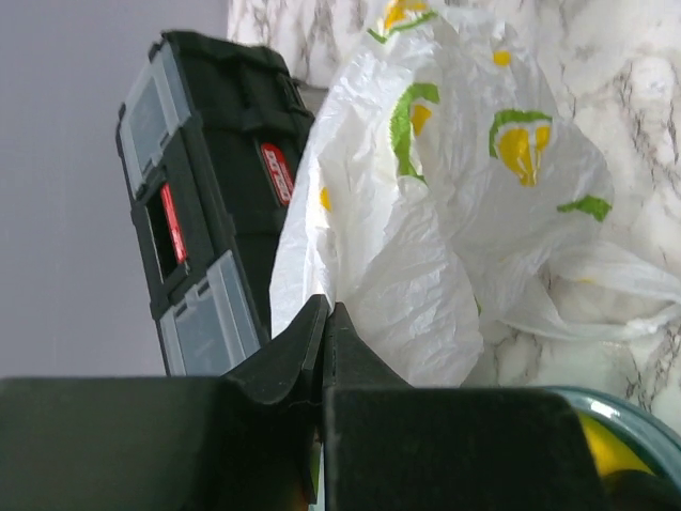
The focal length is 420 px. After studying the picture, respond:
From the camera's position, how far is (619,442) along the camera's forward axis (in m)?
0.294

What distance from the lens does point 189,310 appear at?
38.6 cm

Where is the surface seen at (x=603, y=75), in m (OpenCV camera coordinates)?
(0.221, -0.152, 0.349)

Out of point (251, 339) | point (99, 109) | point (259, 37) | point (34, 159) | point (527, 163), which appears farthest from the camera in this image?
point (259, 37)

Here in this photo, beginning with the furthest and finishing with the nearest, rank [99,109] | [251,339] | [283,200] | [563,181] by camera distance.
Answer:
[99,109], [283,200], [251,339], [563,181]

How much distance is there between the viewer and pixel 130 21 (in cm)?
63.1

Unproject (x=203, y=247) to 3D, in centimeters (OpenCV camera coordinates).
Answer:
(-12.1, -0.7, 37.0)

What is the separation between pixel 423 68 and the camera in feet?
0.583

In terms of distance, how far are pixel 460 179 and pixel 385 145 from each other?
0.177ft

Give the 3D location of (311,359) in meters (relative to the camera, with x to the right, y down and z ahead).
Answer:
(-0.006, 0.022, 0.090)

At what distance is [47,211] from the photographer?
1.825 ft

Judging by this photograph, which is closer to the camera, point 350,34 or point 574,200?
point 574,200

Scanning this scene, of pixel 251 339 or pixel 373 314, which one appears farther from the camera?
pixel 251 339

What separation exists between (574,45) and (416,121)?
0.293 m

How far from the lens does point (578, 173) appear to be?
26.2 cm

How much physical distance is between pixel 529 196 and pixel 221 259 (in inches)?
9.46

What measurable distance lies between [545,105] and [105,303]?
0.613 m

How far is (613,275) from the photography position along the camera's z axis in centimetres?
32.3

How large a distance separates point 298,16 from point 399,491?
2.282 feet

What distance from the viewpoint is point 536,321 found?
34.8cm

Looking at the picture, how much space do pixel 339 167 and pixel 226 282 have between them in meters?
0.215

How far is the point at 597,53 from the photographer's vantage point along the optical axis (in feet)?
1.158
